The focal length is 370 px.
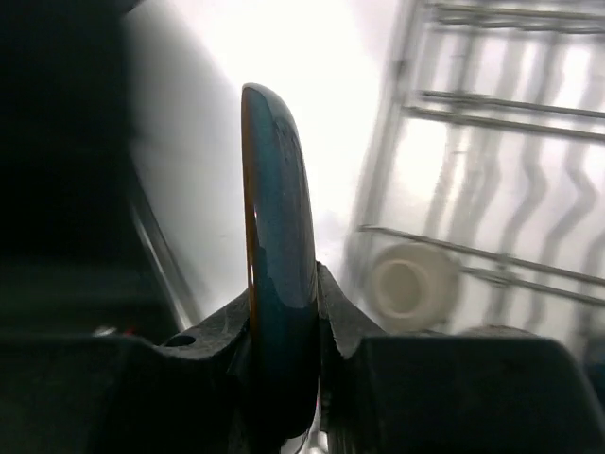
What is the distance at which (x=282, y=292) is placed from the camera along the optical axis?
84 millimetres

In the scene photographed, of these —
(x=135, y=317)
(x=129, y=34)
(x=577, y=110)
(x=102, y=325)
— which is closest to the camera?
(x=577, y=110)

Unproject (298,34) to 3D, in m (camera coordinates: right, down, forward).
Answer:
(-0.011, -0.171, 0.333)

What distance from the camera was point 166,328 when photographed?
0.36 meters

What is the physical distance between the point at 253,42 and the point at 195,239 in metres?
0.20

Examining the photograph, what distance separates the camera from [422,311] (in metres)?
0.24

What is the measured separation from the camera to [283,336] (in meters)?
0.08

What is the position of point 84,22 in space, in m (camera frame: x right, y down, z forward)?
(-0.217, -0.195, 0.354)

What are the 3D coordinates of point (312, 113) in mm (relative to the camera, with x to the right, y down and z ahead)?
(2, -98, 329)

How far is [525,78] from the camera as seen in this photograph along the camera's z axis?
0.28 m

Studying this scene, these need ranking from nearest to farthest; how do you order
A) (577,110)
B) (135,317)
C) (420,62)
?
(577,110) < (420,62) < (135,317)

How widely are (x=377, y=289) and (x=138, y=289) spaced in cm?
23.4

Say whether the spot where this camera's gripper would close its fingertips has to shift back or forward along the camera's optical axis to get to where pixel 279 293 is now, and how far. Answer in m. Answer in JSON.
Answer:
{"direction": "back", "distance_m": 0.066}

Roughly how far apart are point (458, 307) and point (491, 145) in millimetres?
130

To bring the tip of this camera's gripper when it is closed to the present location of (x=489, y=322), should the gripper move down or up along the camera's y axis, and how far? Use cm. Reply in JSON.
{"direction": "down", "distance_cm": 5.7}

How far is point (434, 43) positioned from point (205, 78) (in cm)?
21.2

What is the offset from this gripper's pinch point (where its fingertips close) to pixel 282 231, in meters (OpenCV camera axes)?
(-0.001, -0.017, -0.062)

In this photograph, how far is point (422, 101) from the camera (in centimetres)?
30.2

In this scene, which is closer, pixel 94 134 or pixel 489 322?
pixel 489 322

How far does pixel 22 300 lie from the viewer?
286 mm

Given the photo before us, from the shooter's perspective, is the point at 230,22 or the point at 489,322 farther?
the point at 230,22

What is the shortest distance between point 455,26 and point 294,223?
28.6 cm

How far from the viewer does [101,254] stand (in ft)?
1.14

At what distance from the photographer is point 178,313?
1.197ft

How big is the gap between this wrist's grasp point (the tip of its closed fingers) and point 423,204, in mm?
185

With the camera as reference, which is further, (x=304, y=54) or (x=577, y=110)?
(x=304, y=54)

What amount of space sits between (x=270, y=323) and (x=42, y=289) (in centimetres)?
30.3
